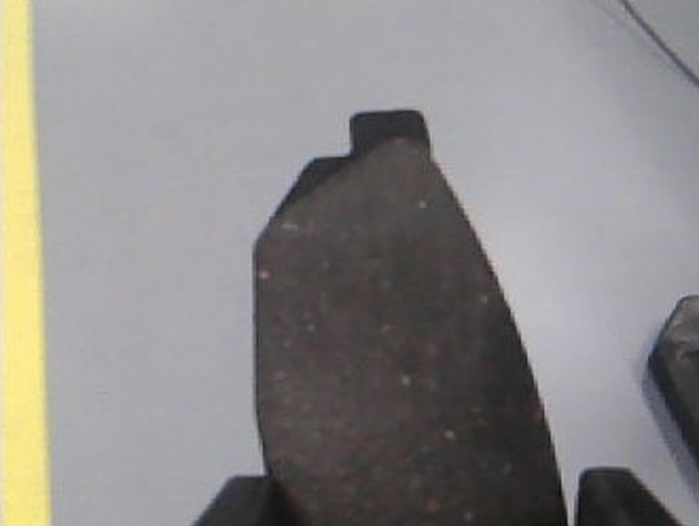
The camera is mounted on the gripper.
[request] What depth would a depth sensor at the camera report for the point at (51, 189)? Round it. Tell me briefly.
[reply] Around 1.5 m.
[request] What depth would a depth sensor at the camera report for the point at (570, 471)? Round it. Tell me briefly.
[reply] Around 1.3 m.
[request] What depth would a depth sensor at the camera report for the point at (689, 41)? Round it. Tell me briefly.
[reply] Around 2.0 m.
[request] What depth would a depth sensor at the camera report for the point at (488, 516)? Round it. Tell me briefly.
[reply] Around 0.1 m.
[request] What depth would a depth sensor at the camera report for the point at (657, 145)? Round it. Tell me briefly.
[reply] Around 1.8 m.
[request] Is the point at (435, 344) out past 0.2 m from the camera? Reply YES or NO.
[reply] NO
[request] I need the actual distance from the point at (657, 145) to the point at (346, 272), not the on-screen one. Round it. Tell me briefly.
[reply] It's about 1.7 m.
